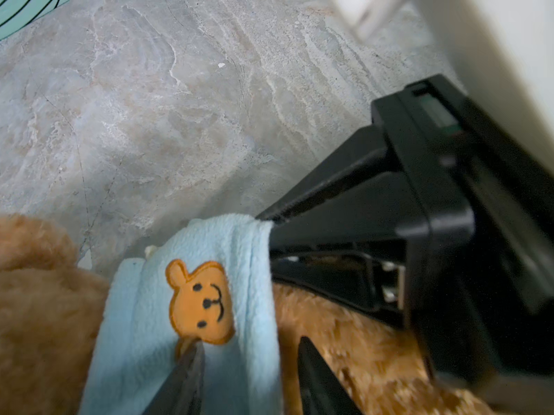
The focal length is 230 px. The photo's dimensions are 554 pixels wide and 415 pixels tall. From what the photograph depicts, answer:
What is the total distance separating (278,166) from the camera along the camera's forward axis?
232 millimetres

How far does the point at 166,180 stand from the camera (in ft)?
0.70

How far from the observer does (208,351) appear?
0.09m

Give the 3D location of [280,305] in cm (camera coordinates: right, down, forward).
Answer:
(0.1, 4.4, 11.3)

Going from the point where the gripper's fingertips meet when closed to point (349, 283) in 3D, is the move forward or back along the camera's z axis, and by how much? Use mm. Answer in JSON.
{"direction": "forward", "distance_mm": 17}

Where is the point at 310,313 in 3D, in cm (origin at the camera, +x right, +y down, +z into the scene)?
(1.5, 4.7, 11.2)

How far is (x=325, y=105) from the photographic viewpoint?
0.27 metres

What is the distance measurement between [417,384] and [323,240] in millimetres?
75

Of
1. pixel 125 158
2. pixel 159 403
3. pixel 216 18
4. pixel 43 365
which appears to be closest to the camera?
pixel 159 403

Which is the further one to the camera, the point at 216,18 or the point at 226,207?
the point at 216,18

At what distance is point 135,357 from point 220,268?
0.147 feet

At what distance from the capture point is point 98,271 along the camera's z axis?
0.577ft

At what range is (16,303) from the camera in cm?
8.5

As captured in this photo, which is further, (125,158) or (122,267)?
(125,158)

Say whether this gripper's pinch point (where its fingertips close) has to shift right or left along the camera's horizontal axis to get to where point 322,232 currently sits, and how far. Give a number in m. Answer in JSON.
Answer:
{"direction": "right", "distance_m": 0.027}

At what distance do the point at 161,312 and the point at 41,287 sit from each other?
62 mm

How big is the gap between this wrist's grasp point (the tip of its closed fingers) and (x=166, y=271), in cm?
4.5

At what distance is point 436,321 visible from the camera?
0.287 ft

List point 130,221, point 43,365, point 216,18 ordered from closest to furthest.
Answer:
point 43,365 → point 130,221 → point 216,18

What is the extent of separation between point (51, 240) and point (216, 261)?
106mm

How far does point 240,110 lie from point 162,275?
0.20m

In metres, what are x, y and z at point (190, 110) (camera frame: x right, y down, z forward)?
(-0.096, -0.099, 0.249)

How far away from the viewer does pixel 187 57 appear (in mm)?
279

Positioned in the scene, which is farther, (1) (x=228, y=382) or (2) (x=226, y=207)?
(2) (x=226, y=207)

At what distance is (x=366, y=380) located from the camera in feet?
0.34

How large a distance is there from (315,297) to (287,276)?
1.7cm

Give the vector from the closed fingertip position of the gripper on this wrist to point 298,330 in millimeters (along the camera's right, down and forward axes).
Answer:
(21, 0, 17)
